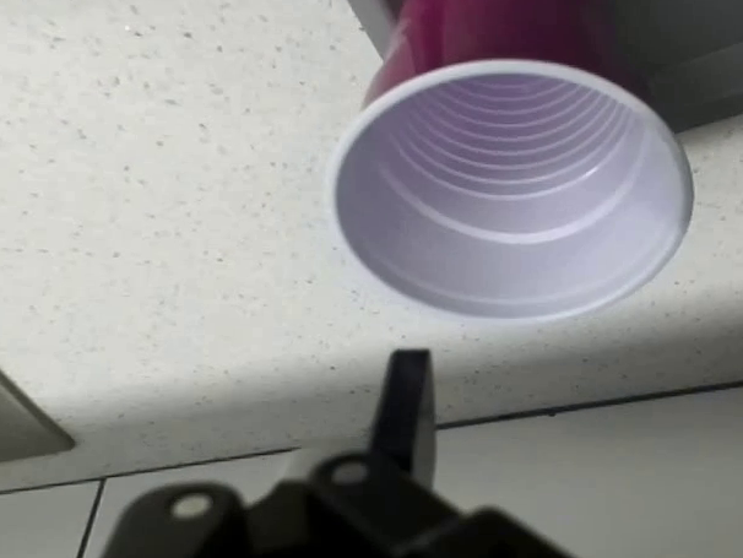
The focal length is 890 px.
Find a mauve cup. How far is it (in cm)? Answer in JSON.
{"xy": [511, 187], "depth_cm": 27.7}
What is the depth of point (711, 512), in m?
0.46
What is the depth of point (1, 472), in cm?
55.8
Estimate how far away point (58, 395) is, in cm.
49.8
